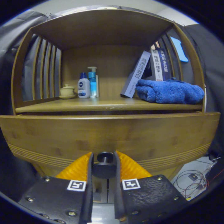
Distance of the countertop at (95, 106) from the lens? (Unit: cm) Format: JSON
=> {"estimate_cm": 18.9}
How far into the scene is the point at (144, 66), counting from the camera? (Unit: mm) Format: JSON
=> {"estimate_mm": 359}
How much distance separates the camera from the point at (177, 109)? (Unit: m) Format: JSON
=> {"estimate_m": 0.199}
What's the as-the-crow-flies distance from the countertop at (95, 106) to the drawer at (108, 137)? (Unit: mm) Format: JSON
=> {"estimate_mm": 79}
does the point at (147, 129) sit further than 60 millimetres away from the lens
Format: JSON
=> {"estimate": true}
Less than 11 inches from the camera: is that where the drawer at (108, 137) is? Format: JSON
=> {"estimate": true}
